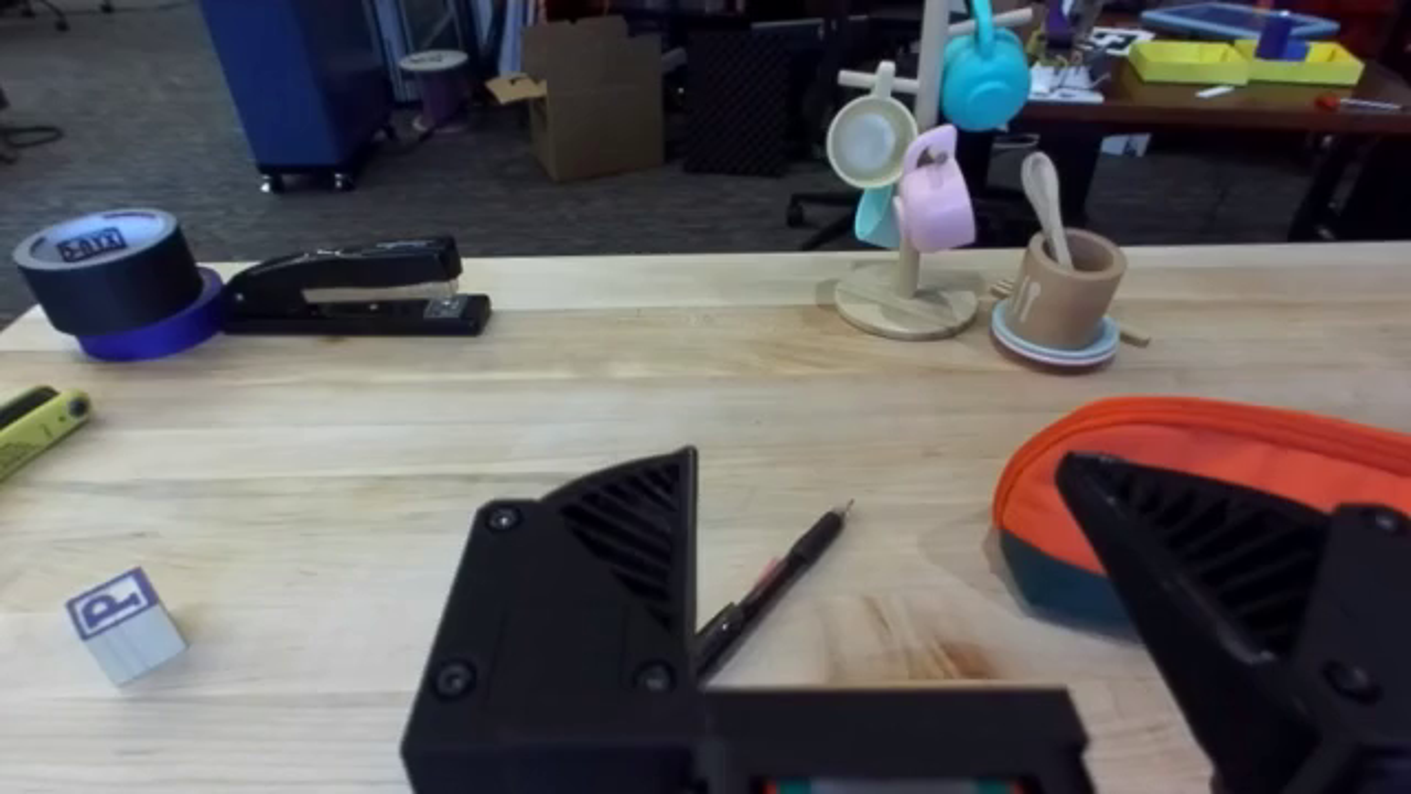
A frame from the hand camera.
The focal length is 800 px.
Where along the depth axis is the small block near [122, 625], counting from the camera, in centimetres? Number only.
33.0
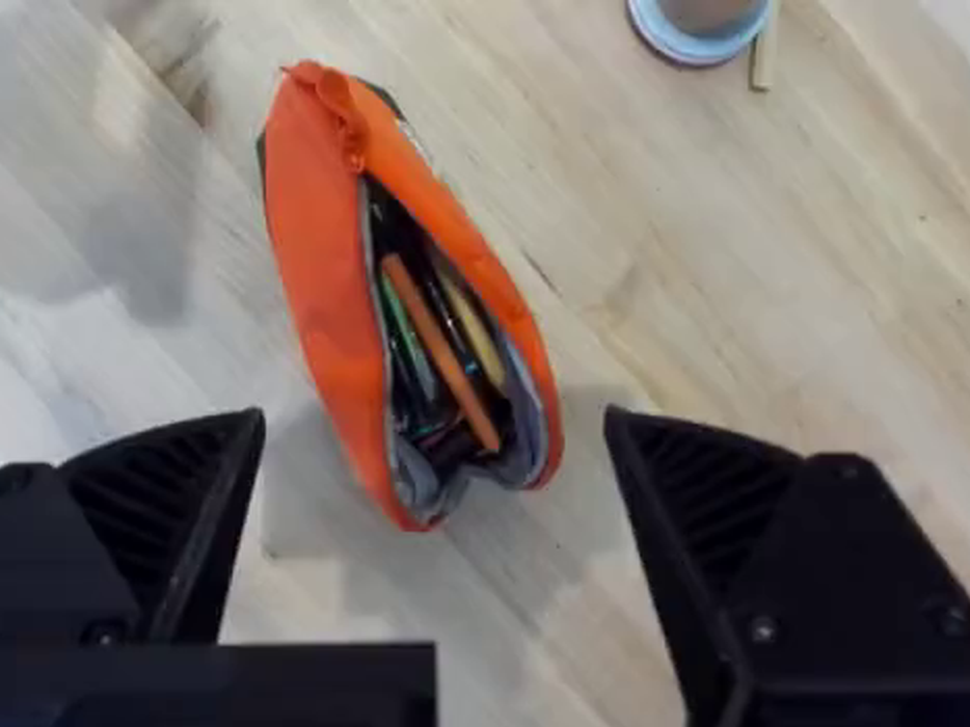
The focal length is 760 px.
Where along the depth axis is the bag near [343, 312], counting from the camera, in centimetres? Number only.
33.2
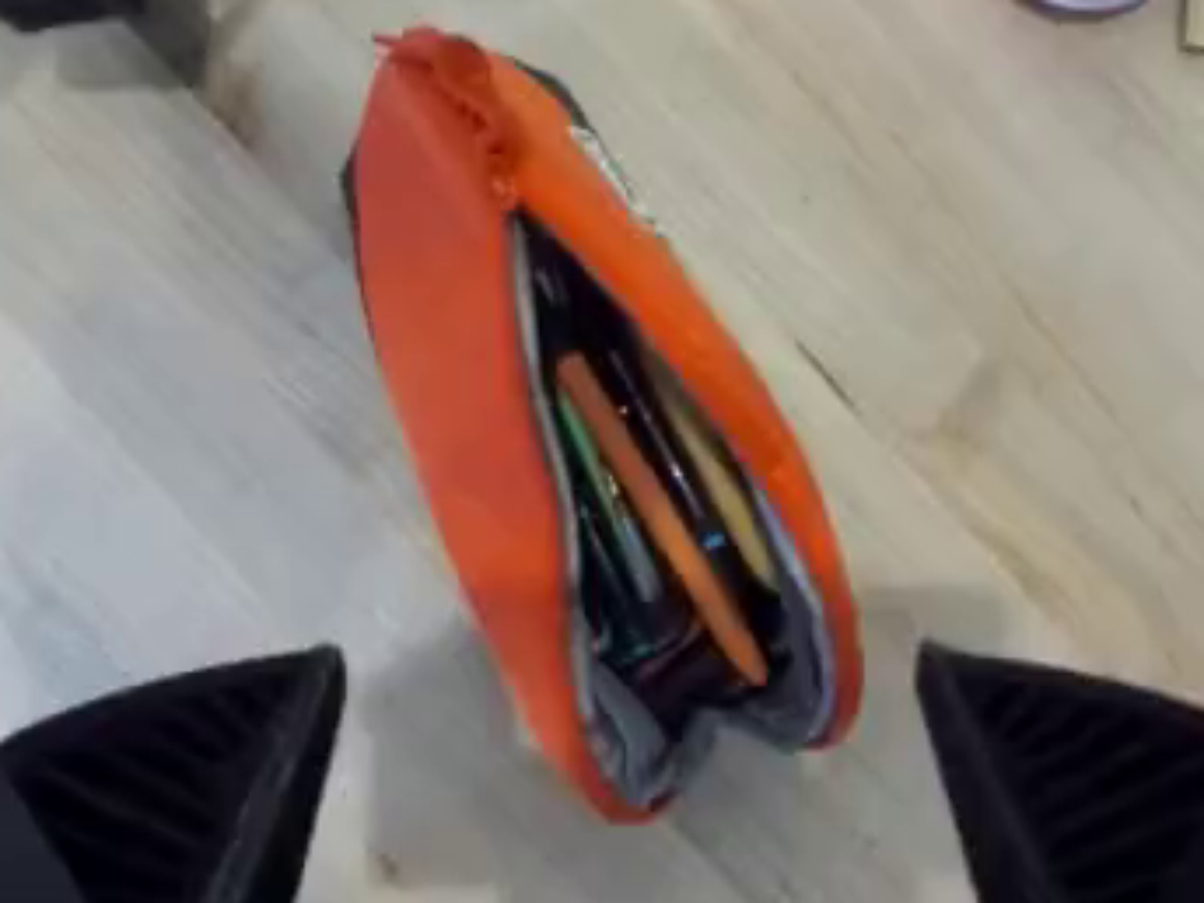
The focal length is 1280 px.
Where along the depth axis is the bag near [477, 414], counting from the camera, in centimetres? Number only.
33.5
